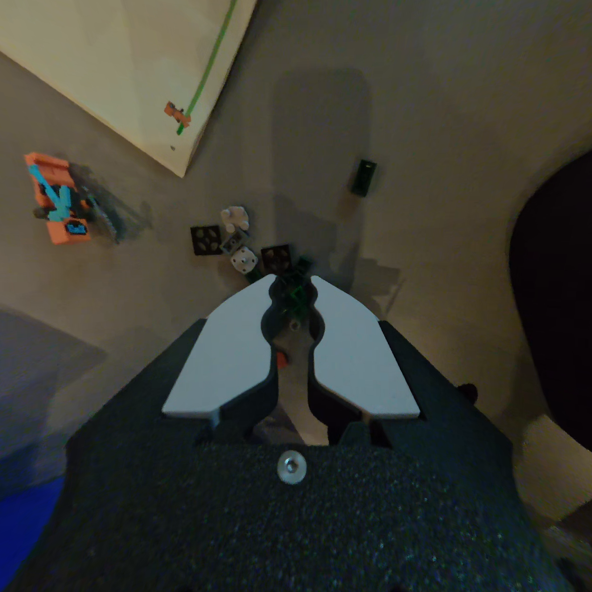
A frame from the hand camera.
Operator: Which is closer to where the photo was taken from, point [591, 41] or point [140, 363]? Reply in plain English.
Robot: Comparing point [591, 41] and point [140, 363], the smaller distance from the camera belongs to point [591, 41].
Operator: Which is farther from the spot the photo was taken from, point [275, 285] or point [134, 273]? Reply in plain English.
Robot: In this photo, of point [275, 285] and point [134, 273], the more distant one is point [134, 273].
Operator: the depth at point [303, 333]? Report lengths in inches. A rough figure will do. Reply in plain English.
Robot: The estimated depth of point [303, 333] from the camera is 6 inches.
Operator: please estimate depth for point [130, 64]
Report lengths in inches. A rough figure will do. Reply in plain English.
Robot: From the viewpoint of this photo, point [130, 64] is 5 inches away.
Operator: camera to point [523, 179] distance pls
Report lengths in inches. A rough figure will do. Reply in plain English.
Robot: The camera sees point [523, 179] at a depth of 5 inches.
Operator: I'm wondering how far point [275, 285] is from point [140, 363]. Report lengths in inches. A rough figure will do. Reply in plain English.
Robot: The vector from point [140, 363] to point [275, 285] has a length of 5 inches.
